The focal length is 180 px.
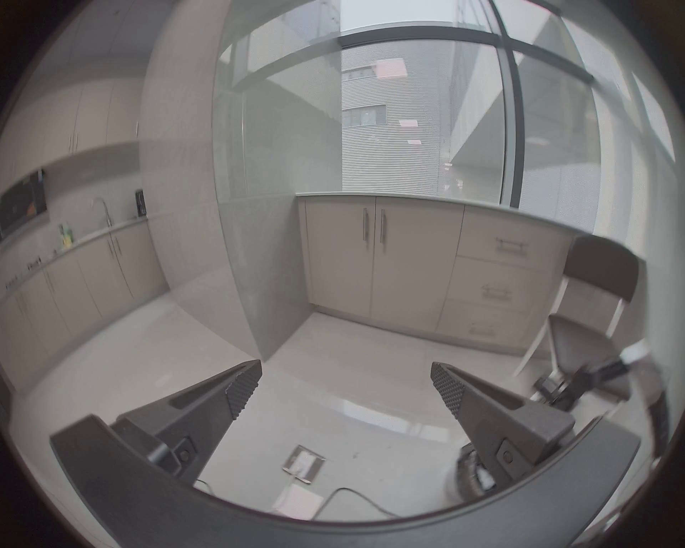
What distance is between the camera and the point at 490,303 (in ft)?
2.375

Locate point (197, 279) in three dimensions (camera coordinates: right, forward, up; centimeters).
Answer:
(-77.4, 82.7, -2.7)

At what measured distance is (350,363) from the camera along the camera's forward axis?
0.894 metres

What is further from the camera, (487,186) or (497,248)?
(487,186)

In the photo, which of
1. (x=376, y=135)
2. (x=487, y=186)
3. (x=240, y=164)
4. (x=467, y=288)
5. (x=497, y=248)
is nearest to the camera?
(x=240, y=164)

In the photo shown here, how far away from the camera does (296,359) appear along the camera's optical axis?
91.6 centimetres

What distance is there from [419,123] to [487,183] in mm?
632

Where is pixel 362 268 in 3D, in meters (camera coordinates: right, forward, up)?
(0.100, 0.935, 0.035)

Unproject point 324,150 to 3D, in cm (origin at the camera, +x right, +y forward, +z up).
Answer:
(-11.3, 102.8, 78.7)

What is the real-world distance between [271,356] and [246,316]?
32.4cm

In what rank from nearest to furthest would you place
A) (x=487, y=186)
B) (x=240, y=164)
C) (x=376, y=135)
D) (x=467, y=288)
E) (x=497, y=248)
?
(x=240, y=164) < (x=497, y=248) < (x=467, y=288) < (x=487, y=186) < (x=376, y=135)

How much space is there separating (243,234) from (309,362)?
694 mm

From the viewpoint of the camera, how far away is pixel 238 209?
2.005 feet

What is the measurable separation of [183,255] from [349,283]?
93.1 cm

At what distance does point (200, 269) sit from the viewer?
761 millimetres

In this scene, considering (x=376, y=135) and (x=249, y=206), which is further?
(x=376, y=135)

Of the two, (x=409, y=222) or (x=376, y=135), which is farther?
(x=376, y=135)

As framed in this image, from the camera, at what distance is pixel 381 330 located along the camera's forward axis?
1.120m

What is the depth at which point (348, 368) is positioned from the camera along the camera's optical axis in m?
0.868

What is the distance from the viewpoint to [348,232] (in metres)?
0.882

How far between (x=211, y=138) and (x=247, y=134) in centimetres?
15.4

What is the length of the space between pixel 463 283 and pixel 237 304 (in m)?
1.004

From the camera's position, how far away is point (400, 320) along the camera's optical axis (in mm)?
976
